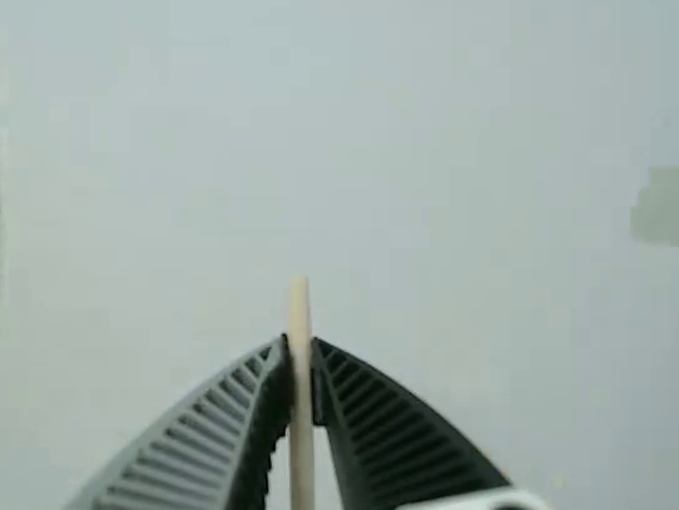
Q1. For the surface at column 24, row 411 and the surface at column 345, row 182, whose distance to the camera is larger?
A1. the surface at column 24, row 411

Q2. Estimate depth: the surface at column 595, row 154. No need to be exact. Say it as you would aloud.
A2. forty-two centimetres

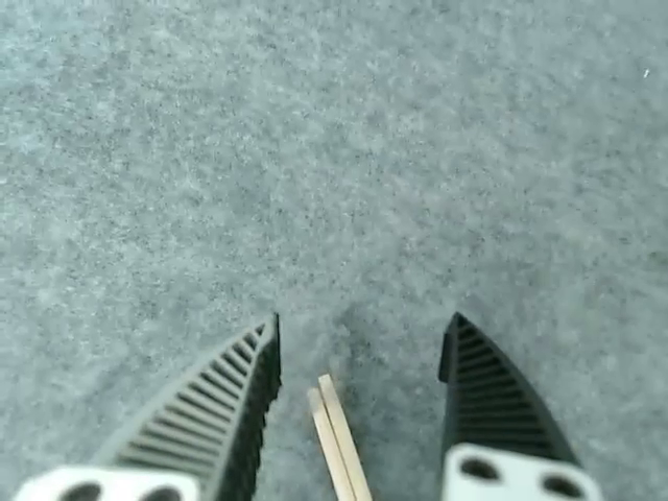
Q3. For the surface at column 189, row 420 and the surface at column 187, row 310, whose distance to the camera is larger?
A3. the surface at column 187, row 310

Q4. Estimate depth: the surface at column 491, row 201. No need to be exact. Say it as you would aloud.
A4. twenty-one centimetres

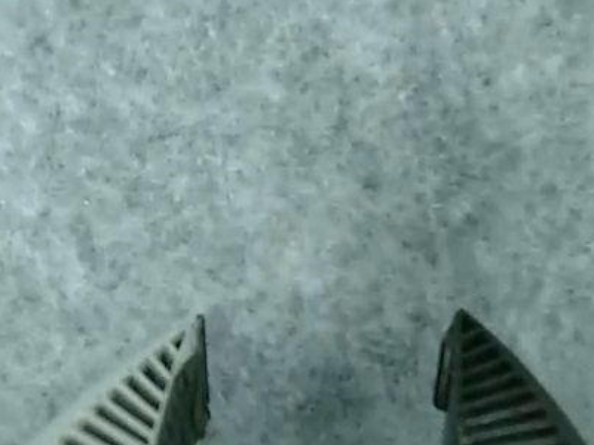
Q5. Estimate depth: the surface at column 77, row 282. No need to be exact. Say it as you would aloud.
A5. twelve centimetres

